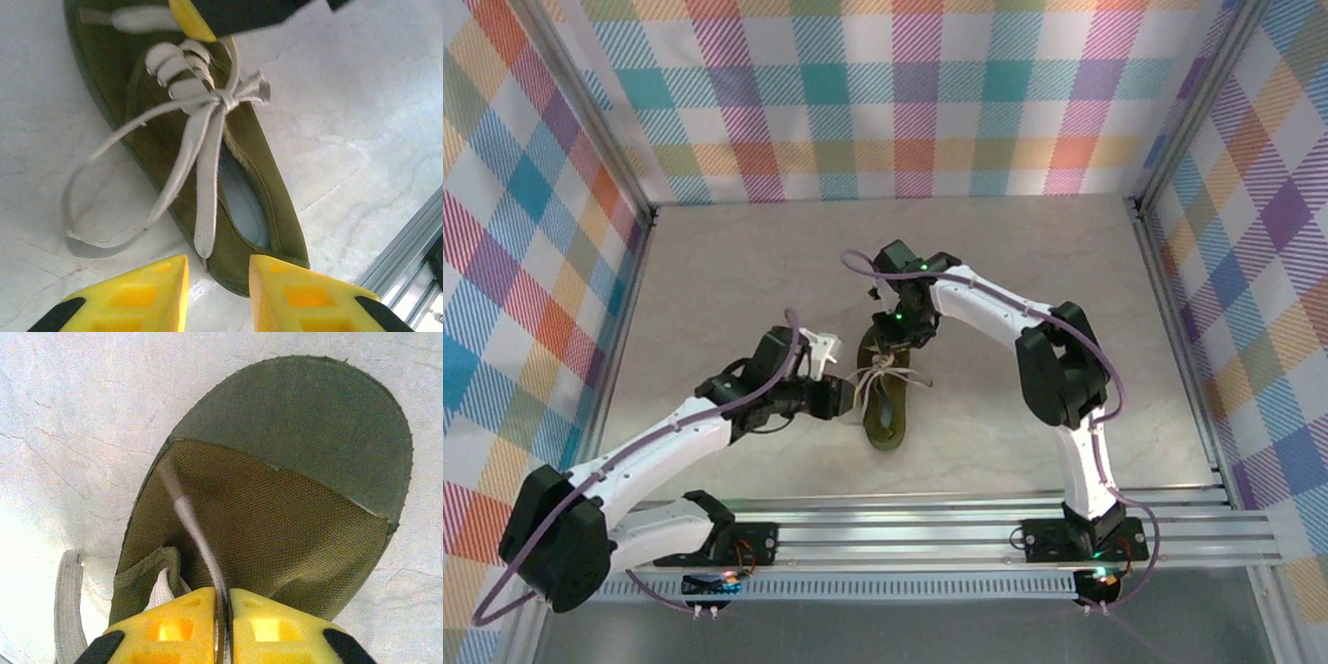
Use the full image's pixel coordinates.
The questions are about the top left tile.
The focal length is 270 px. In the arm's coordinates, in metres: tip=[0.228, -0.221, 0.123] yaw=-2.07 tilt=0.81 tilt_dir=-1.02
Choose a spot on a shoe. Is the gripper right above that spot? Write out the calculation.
Shoe: at (277, 208)
Going straight down, the gripper lands at: (146, 250)
Offset right in the image ≈ 0.072 m
Offset up in the image ≈ 0.027 m
Image right, in the arm's axes = (cos(yaw), sin(yaw)) = (cos(-2.07), sin(-2.07)) = (-0.479, -0.878)
Image up, in the arm's axes = (-sin(yaw), cos(yaw)) = (0.878, -0.479)
Move = offset right × image right + offset up × image up = 0.072 × (-0.479, -0.878) + 0.027 × (0.878, -0.479) = (-0.011, -0.076) m
Target = tip + move = (0.228, -0.221) + (-0.011, -0.076) = (0.217, -0.297) m
Distance to move = √((-0.011)² + (-0.076)²) = 0.077 m
Lined up (within 0.02 m)? 0.077 ≥ 0.02, so no
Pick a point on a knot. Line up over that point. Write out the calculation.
Knot: at (225, 96)
Going straight down, the gripper lands at: (146, 250)
Offset right in the image ≈ 0.013 m
Offset up in the image ≈ 0.075 m
Image right, in the arm's axes = (cos(yaw), sin(yaw)) = (cos(-2.07), sin(-2.07)) = (-0.479, -0.878)
Image up, in the arm's axes = (-sin(yaw), cos(yaw)) = (0.878, -0.479)
Move = offset right × image right + offset up × image up = 0.013 × (-0.479, -0.878) + 0.075 × (0.878, -0.479) = (0.060, -0.047) m
Target = tip + move = (0.228, -0.221) + (0.060, -0.047) = (0.288, -0.268) m
Distance to move = √(0.060² + (-0.047)²) = 0.076 m
Lined up to begin with (within 0.02 m)? 0.076 ≥ 0.02, so no
